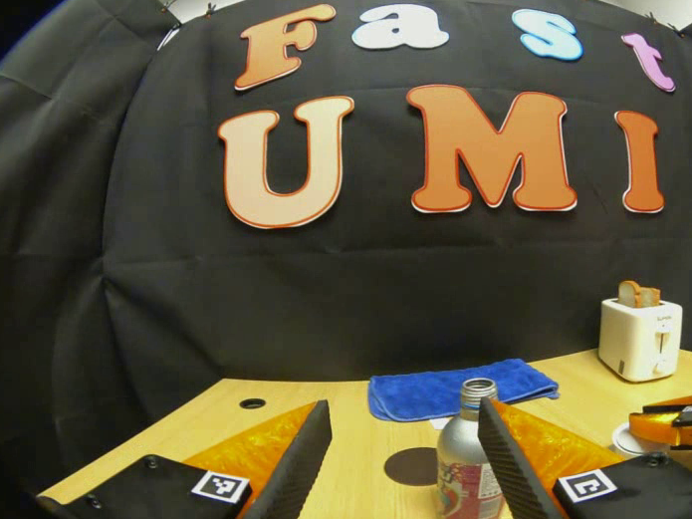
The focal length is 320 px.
- Tell me which of the coaster at [412, 466] and the spot at pixel [590, 373] is more distant from the lens.
- the spot at pixel [590, 373]
- Let me know the depth of the spot at pixel [473, 300].
- ~59.8 cm
- Who's closer to the camera, the spot at pixel [342, 289] or the spot at pixel [639, 408]?
- the spot at pixel [639, 408]
- Along the viewing direction, how far away is the spot at pixel [515, 46]?
- ~54.2 cm
- What's the depth of the spot at pixel [642, 210] in this frame?
- ~53.3 cm
